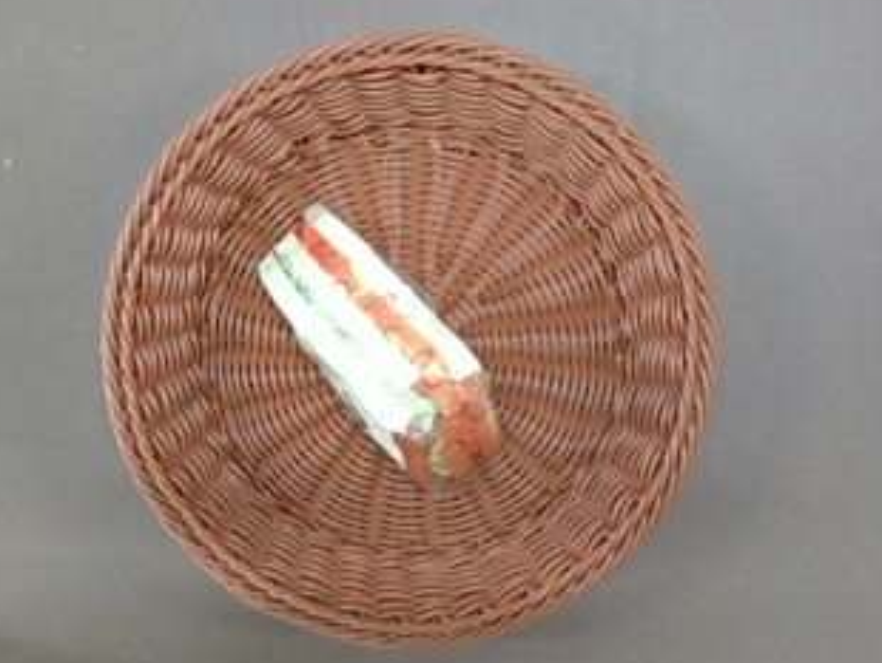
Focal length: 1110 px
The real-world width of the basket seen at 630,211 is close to 29.4 centimetres.
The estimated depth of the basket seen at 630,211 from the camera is 53.3 centimetres.
